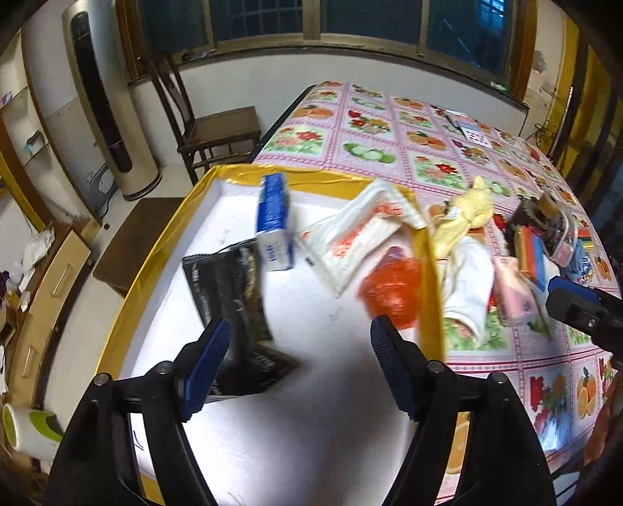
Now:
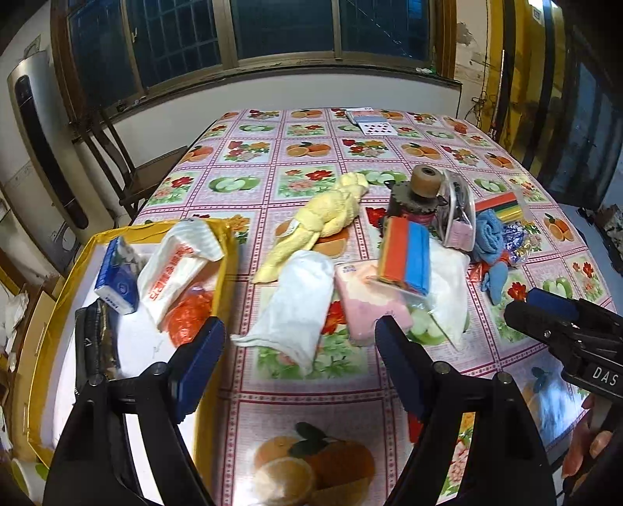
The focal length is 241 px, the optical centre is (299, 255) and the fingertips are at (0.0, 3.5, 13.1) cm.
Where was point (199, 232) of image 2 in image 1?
[395, 194]
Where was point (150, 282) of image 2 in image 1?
[338, 237]
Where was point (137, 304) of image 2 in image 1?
[292, 260]
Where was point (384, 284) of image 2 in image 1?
[525, 279]
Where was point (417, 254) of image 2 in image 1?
[540, 261]
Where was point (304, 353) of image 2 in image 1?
[480, 327]
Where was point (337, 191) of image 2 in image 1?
[485, 191]
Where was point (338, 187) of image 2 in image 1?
[478, 187]
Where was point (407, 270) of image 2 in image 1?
[537, 271]
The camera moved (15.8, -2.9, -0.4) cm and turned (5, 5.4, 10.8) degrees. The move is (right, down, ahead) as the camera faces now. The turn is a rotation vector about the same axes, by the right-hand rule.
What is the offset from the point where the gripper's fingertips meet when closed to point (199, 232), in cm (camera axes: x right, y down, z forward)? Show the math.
Same point in image 1: (395, 194)
Lens distortion: too large to triangulate
Estimated depth ≈ 22.3 cm
Right of the camera ≈ -10.0 cm
Down from the camera ≈ -2.3 cm
Offset = (right, down, depth) − fingertips = (-10.0, -2.3, 22.3) − (0.0, 3.5, 13.1) = (-10.0, -5.8, 9.2) cm
Would the fingertips close on that exact spot? no
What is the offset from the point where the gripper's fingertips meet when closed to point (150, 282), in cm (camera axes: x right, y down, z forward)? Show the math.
Same point in image 1: (338, 237)
Lens distortion: too large to triangulate
Estimated depth ≈ 20.3 cm
Right of the camera ≈ -14.6 cm
Down from the camera ≈ 2.6 cm
Offset = (right, down, depth) − fingertips = (-14.6, 2.6, 20.3) − (0.0, 3.5, 13.1) = (-14.6, -0.9, 7.2) cm
Would the fingertips close on that exact spot? no
